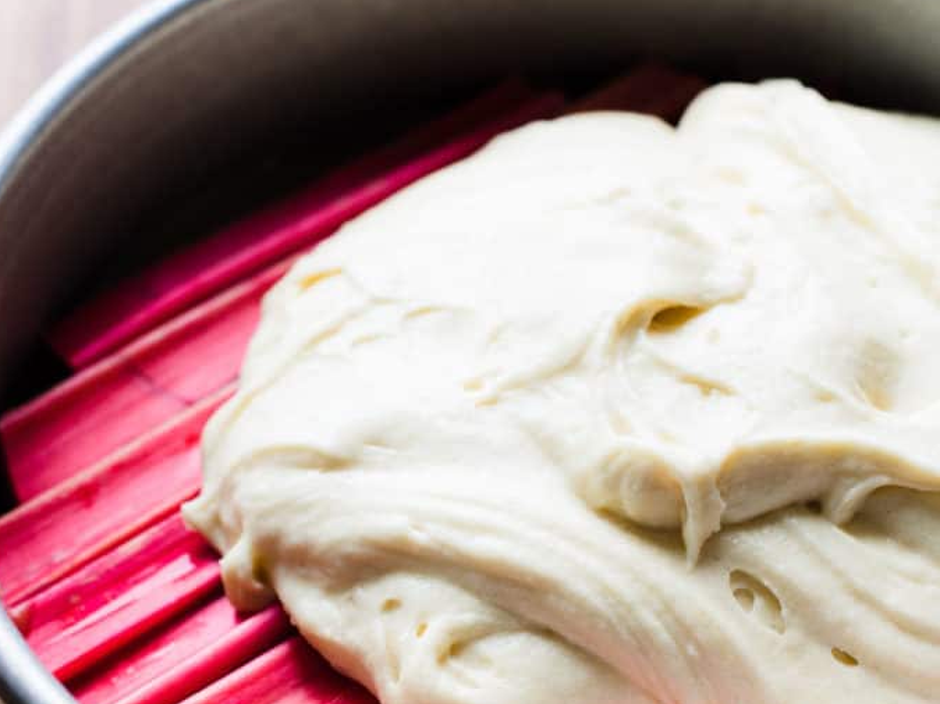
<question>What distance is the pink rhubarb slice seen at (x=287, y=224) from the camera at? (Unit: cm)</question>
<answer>Roughly 43.0 centimetres from the viewpoint.</answer>
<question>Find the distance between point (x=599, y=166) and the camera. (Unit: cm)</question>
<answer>Roughly 38.8 centimetres from the viewpoint.</answer>
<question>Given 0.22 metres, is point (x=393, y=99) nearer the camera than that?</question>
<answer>No</answer>
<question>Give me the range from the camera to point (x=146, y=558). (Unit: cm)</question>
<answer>38.5 centimetres from the camera.</answer>
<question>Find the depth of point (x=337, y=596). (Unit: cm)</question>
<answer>35.8 centimetres or so.</answer>
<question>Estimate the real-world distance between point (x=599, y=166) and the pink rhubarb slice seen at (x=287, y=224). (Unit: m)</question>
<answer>~0.071 metres</answer>
